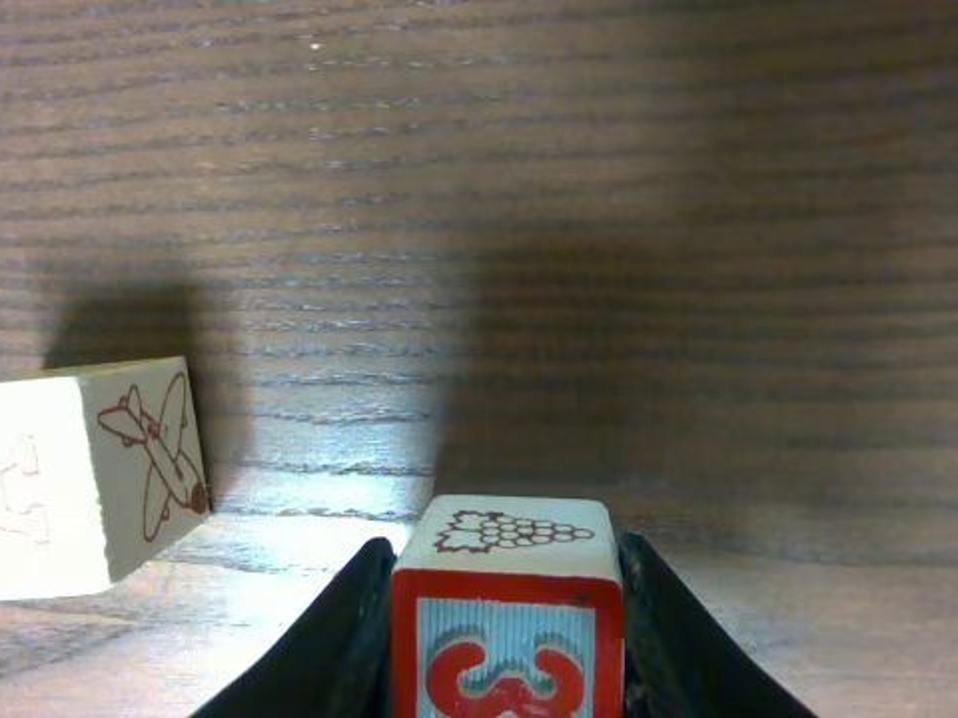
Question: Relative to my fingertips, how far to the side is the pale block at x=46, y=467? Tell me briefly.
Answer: I'd say 59 millimetres left.

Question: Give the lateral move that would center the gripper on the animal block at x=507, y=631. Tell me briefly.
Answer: 2 millimetres right to line up with the animal block at x=507, y=631.

